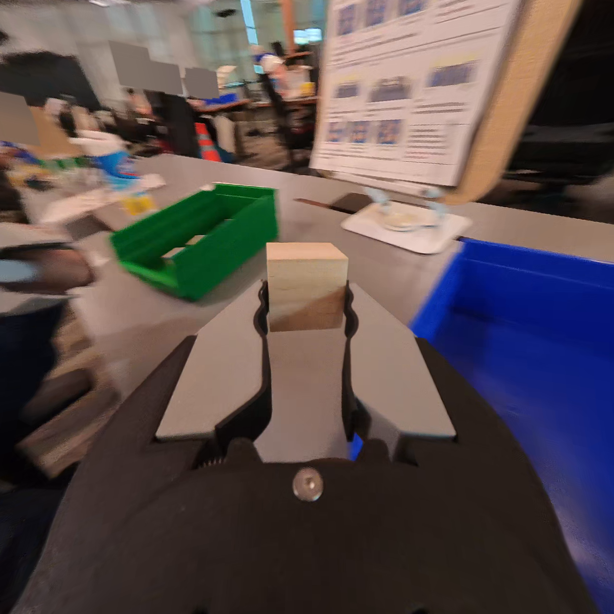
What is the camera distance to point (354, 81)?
0.428m

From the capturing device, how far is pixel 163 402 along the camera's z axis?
0.226 feet

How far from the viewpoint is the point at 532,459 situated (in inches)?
9.16

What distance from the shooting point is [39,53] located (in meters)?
4.411

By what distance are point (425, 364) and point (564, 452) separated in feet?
0.893

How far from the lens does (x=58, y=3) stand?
4585 millimetres

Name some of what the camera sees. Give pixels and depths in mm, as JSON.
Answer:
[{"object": "plain wooden cube", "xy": [305, 282], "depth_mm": 124}, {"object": "green bin", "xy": [206, 262], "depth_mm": 457}, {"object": "board", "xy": [408, 90], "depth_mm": 373}, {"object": "blue bin", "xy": [515, 349], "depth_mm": 313}, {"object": "grey table", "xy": [299, 382], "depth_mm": 325}]

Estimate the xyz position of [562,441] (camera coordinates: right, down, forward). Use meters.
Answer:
(0.238, 0.125, 0.239)

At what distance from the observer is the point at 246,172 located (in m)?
1.044

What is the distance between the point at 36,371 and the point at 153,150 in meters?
5.112

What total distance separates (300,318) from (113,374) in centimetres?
38.4

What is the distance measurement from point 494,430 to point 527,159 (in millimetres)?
2122

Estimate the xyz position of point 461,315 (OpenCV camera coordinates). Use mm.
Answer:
(218, 11, 363)

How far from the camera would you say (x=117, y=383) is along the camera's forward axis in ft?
1.195

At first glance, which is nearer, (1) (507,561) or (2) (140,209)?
(1) (507,561)

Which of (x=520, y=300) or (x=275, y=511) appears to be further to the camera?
(x=520, y=300)

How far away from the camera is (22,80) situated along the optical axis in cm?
430.7

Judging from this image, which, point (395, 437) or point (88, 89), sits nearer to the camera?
point (395, 437)
